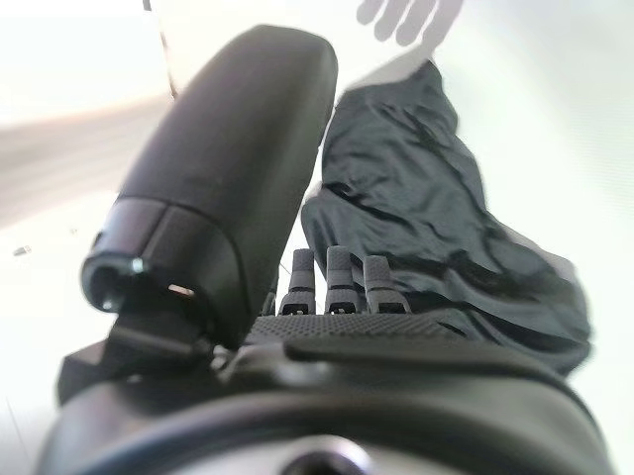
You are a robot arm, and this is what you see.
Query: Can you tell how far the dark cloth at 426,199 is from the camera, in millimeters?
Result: about 349mm
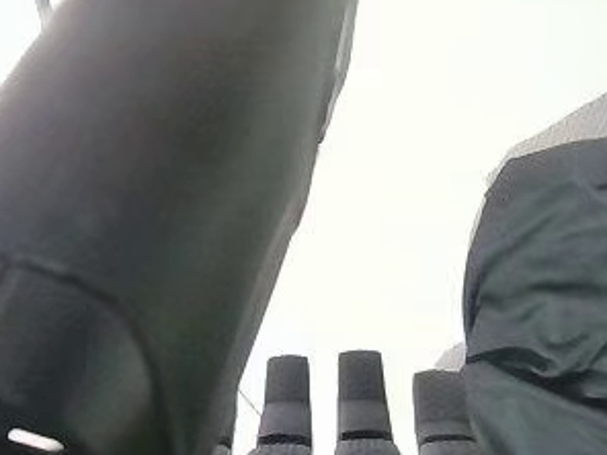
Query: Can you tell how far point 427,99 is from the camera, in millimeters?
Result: about 468mm
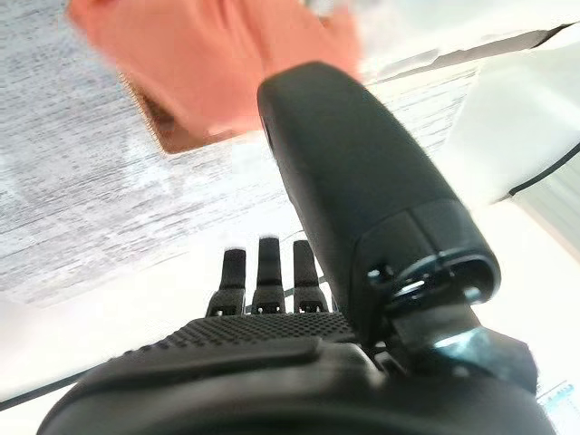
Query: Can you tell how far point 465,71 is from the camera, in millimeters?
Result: about 1251mm
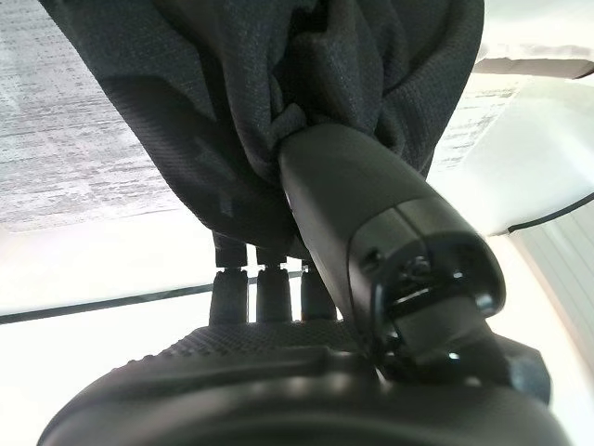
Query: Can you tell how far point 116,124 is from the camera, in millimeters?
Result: about 1025mm
